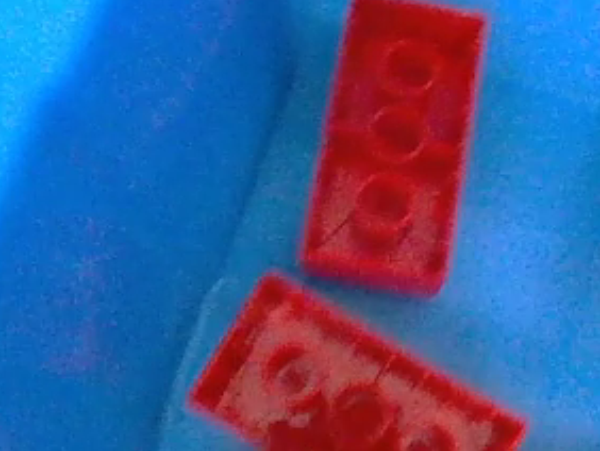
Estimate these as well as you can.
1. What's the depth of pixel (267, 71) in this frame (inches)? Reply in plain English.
The depth is 7.5 in.
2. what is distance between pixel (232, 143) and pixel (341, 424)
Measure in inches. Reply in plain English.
Around 2.5 in.
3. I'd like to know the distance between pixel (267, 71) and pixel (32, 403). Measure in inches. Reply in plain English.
Estimated: 3.8 in.
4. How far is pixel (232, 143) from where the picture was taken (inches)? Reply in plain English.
7.1 in from the camera.
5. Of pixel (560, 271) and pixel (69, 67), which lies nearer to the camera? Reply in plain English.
Looks like pixel (69, 67).
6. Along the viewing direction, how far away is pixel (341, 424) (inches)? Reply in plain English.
Approximately 7.0 in.
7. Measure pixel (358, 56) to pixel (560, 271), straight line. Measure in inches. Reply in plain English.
About 2.8 in.
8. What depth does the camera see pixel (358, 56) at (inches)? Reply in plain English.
Close to 7.8 in.
